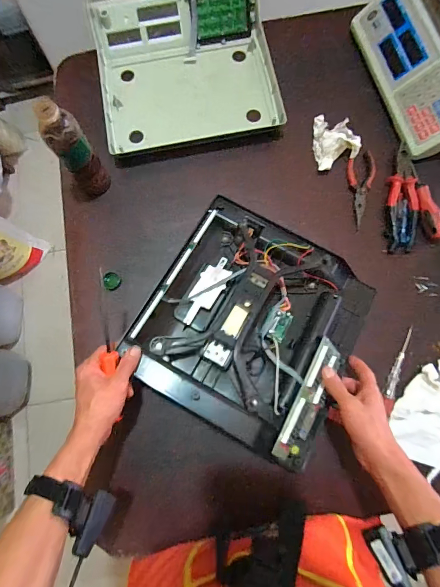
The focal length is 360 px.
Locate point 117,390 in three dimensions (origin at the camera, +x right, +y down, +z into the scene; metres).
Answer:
(-0.138, 0.130, 0.480)

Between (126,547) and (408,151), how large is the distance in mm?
839

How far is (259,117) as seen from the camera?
0.715m

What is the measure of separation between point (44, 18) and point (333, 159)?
1.000 metres

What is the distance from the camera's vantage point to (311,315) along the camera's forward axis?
0.604m

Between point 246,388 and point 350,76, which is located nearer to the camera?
point 246,388

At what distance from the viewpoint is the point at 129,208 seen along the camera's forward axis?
675mm

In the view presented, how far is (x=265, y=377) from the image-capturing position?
0.566 metres

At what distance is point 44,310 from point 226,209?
3.576 feet

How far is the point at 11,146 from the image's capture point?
58.84 inches

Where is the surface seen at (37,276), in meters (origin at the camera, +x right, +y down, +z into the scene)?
(-0.733, -0.070, 1.394)

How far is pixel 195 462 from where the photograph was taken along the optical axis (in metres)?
0.611

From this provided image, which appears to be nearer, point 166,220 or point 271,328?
point 271,328

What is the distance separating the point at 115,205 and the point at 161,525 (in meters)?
0.560

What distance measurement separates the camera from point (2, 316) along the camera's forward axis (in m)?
1.265

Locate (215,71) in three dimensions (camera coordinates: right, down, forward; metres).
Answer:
(-0.009, -0.468, 0.740)

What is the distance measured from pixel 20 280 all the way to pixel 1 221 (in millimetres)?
263

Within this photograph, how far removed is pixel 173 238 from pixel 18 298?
96.6 centimetres

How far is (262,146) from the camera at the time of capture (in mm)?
699

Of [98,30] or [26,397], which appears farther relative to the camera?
[26,397]

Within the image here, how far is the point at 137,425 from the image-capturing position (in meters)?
0.595

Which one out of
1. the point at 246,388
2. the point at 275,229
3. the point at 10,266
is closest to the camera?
the point at 246,388

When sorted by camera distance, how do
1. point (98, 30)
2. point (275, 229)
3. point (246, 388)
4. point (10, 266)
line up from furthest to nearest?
point (10, 266), point (98, 30), point (275, 229), point (246, 388)
